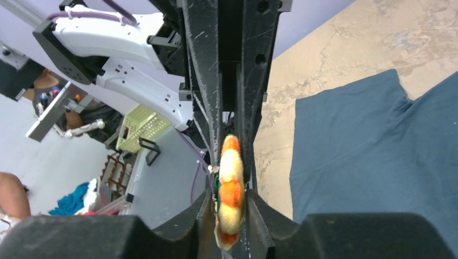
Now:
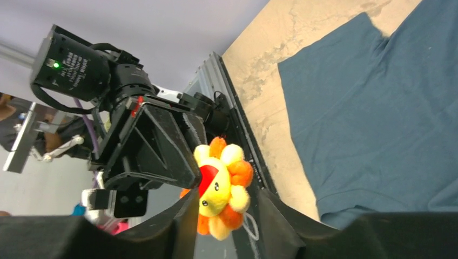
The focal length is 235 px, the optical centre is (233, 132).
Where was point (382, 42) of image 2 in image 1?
[404, 104]
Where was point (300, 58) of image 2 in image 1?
[319, 99]
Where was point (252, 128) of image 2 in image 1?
[255, 157]
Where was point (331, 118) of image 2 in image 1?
[334, 170]
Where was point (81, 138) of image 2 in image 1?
[102, 123]
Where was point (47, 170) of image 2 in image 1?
[65, 145]
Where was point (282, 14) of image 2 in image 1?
[313, 52]
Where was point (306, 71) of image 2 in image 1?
[322, 114]
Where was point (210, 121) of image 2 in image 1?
hidden
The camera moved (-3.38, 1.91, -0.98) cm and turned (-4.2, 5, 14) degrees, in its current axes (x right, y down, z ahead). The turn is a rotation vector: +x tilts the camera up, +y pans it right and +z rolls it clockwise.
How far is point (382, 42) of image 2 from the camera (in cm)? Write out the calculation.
Match in image 1: (404, 104)
Lens distortion: small
With the camera's turn undone = (404, 104) rotated by (4.2, -5, -14) degrees = (364, 52)
Parallax in x = 364 − 382 = -18 px
Pixels from centre = 364 − 233 = 131 px
Depth = (focal length × move right − pixels from centre × move ahead) / parallax = (235 × (-3.38) − 131 × (-0.98)) / (-18) = (-794.3 − (-128.38)) / (-18) = -665.92 / (-18) = 37.0 cm
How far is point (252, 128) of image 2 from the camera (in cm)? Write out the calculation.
Match in image 1: (255, 157)
Lens distortion: small
With the camera's turn undone = (255, 157) rotated by (4.2, -5, -14) degrees = (238, 136)
Parallax in x = 238 − 252 = -14 px
Pixels from centre = 238 − 233 = 5 px
Depth = (focal length × move right − pixels from centre × move ahead) / parallax = (235 × (-3.38) − 5 × (-0.98)) / (-14) = (-794.3 − (-4.9)) / (-14) = -789.4 / (-14) = 56.4 cm
